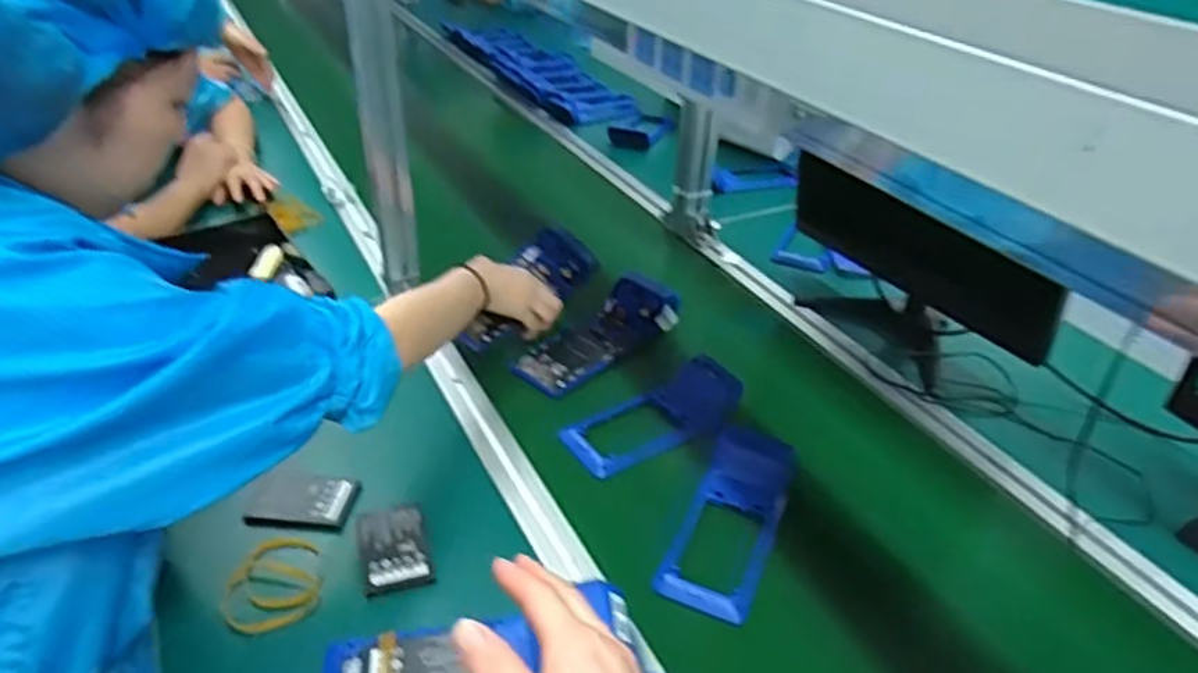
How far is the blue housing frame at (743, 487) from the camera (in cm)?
72.8
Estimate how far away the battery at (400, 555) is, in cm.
69.6
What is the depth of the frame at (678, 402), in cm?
82.6
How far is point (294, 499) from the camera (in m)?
0.74
